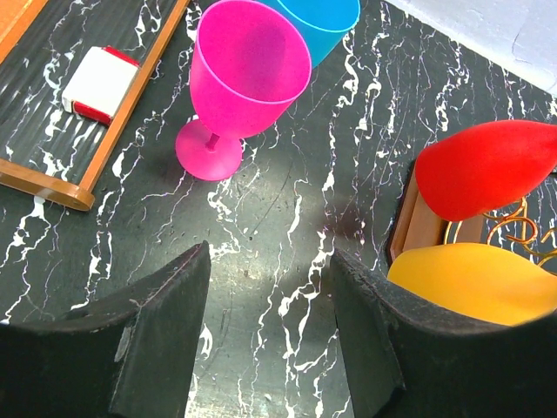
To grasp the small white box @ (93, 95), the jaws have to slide left.
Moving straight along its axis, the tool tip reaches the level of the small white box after 214mm.
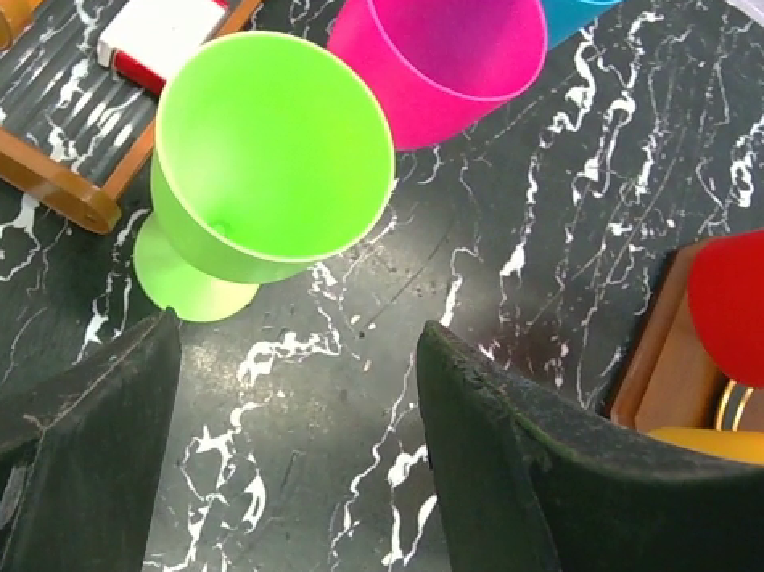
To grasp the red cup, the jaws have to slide right.
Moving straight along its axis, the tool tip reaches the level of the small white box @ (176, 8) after 269mm.
